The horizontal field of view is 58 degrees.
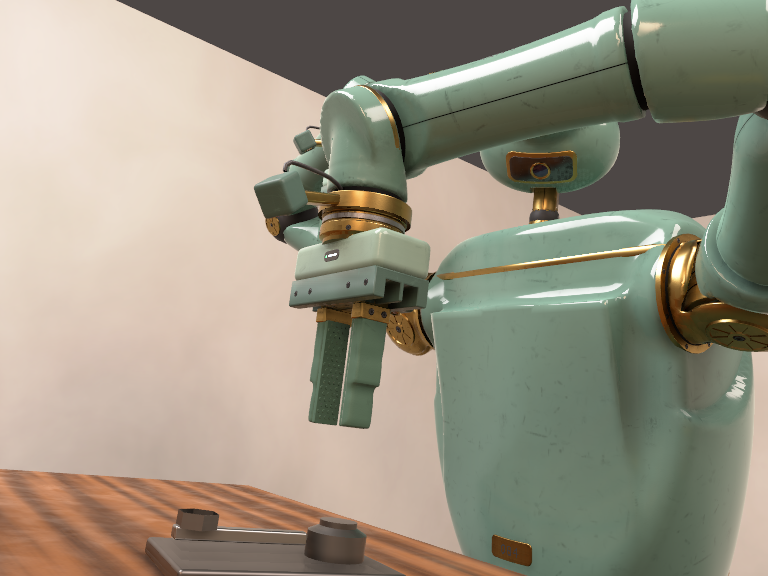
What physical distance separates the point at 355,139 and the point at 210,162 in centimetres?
123.7

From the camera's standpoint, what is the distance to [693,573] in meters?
0.717

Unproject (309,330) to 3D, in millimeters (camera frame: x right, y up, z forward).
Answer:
(-192, -110, 1786)

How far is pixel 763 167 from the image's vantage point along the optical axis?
46.4 cm

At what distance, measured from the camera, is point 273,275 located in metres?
1.735

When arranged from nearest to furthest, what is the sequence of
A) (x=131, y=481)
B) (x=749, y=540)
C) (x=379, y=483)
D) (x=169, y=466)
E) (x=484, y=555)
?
(x=484, y=555), (x=131, y=481), (x=169, y=466), (x=379, y=483), (x=749, y=540)

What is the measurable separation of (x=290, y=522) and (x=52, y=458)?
0.884 meters

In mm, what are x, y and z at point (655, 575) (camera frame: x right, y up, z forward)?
(275, -291, 702)

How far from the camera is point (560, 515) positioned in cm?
74.7

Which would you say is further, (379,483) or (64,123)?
(379,483)

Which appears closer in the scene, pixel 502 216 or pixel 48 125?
pixel 48 125

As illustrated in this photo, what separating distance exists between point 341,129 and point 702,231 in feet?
1.452

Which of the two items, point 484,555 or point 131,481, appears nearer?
point 484,555

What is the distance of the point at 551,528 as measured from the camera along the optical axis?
0.751 m

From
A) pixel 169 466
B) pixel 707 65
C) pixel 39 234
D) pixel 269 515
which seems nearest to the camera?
pixel 707 65

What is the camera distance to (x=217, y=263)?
1.646 m

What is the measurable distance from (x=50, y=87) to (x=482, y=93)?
4.222 ft

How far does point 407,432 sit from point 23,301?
104.3cm

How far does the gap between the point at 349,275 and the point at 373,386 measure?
7.8cm

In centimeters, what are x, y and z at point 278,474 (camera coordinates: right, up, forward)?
(-25.9, -45.8, 170.0)

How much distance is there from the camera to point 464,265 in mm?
919

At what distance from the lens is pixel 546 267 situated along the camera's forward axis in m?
0.791

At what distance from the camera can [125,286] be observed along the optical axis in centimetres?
151.2
